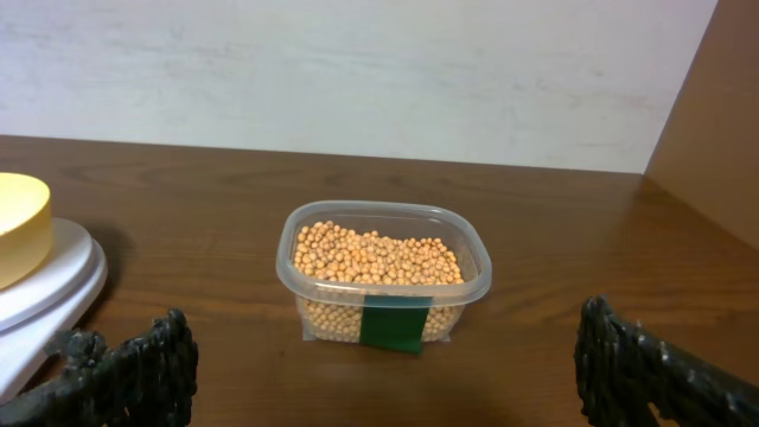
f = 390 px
(1) From the tips of the fingers, how far forward along the approach axis is the bowl at pixel (18, 225)? (Unit: cm) No need to be exact.
Solution: Still 15cm.
(2) how far to the scale at pixel (49, 285) from the fingertips
(Unit: cm) No need to be exact.
Solution: I estimate 30cm.
(3) Is the bowl at pixel (18, 225) on the gripper's right or left side?
Solution: Going by the photo, left.
